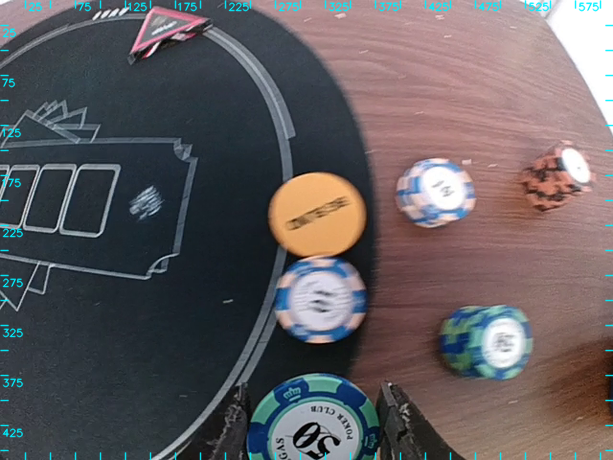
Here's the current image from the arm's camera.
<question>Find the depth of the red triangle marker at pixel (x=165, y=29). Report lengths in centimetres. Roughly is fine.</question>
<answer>I'd say 21 cm.</answer>
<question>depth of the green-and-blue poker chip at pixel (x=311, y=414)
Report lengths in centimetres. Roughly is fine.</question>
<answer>Depth: 8 cm.</answer>
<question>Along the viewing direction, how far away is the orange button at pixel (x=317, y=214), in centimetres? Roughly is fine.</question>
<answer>Its depth is about 17 cm.</answer>
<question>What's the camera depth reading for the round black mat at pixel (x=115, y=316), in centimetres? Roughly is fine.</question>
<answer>15 cm.</answer>
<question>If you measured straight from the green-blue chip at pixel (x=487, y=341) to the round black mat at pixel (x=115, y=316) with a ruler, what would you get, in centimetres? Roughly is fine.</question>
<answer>I get 19 cm.</answer>
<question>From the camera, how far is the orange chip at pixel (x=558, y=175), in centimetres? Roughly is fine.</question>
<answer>The depth is 17 cm.</answer>
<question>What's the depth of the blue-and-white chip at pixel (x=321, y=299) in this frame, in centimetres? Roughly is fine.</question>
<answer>The camera is 15 cm from the blue-and-white chip at pixel (x=321, y=299).</answer>
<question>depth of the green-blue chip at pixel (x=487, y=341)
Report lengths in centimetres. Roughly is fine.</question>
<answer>That's 14 cm.</answer>
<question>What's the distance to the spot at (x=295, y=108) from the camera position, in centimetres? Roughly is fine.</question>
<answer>Approximately 20 cm.</answer>
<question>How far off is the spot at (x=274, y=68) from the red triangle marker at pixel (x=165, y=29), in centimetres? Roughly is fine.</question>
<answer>roughly 10 cm</answer>
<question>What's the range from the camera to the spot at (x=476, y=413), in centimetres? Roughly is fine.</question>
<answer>15 cm, roughly.</answer>
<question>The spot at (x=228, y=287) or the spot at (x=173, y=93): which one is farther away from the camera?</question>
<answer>The spot at (x=173, y=93).</answer>
